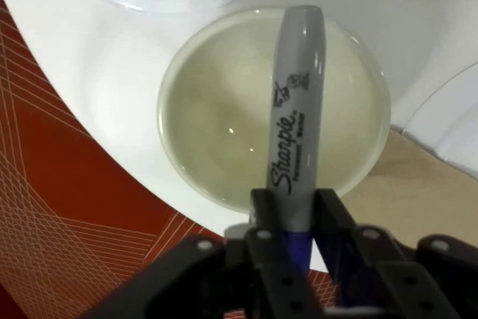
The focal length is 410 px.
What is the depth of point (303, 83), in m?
0.153
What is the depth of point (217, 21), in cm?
20.4
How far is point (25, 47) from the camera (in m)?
0.557
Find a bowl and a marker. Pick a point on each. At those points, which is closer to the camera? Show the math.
Bowl: pixel (215, 94), depth: about 26.8 cm
Marker: pixel (300, 67), depth: about 15.3 cm
Compare the depths: 15.3 < 26.8
Closer: marker
